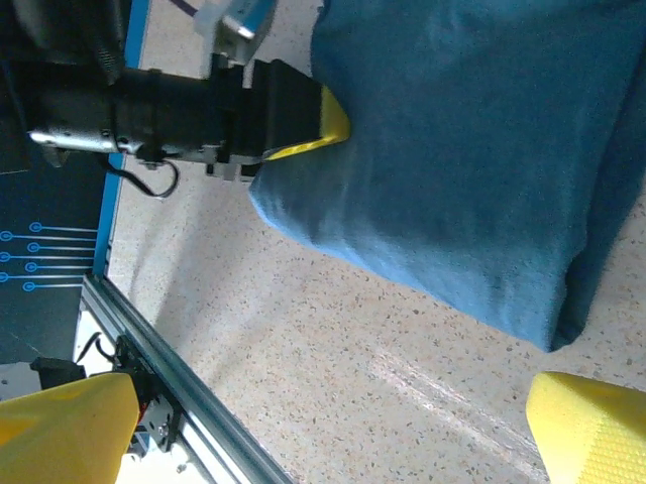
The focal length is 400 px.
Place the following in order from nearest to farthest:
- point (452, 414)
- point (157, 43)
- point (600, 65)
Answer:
point (600, 65), point (452, 414), point (157, 43)

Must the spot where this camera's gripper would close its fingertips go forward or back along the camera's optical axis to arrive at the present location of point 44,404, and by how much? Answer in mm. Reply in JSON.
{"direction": "back", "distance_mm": 19}

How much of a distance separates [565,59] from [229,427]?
41.9cm

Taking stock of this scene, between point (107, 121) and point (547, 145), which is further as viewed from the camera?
point (107, 121)

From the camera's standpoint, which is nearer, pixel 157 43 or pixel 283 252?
pixel 283 252

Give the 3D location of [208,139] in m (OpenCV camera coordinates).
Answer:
(-0.071, -0.065, 0.242)

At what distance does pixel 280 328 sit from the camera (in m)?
0.36

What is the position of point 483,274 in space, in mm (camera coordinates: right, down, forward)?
(86, 15, 212)

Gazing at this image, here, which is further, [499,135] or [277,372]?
[277,372]

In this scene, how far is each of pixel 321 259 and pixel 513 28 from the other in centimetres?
20.4

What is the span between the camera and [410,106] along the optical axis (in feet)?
0.85

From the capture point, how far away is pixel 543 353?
21.3 cm

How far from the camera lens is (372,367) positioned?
29.0 cm

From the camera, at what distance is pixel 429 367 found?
0.26m

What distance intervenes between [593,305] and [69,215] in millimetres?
779

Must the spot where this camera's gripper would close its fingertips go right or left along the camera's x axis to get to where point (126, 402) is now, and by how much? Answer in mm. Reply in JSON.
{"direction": "left", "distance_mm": 47}

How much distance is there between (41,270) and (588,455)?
2.728ft

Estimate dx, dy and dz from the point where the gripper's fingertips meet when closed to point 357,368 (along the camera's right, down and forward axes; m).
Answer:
(0.024, 0.058, 0.207)

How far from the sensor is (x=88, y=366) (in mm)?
690

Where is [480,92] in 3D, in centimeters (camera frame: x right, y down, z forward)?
(9.0, -8.9, 22.7)

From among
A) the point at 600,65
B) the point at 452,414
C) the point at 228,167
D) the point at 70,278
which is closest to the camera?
the point at 600,65

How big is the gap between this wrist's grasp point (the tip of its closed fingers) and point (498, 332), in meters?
0.17

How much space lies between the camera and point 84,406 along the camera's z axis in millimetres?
76

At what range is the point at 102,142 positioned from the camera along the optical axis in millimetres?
233

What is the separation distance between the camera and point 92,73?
0.22 meters

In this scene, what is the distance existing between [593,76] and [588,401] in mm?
180

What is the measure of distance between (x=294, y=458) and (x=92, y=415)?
0.31 meters
